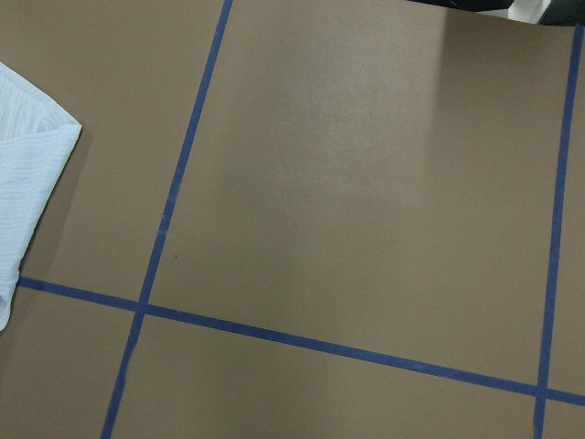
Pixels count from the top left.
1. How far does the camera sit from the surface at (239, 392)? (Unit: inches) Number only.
16.1
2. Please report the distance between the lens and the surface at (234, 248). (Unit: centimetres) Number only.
43.7
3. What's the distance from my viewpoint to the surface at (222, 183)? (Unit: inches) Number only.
17.8
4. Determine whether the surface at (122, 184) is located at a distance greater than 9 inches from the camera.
Yep.
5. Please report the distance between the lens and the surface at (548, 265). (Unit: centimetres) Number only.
43.0
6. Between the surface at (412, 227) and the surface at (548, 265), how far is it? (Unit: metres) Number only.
0.142
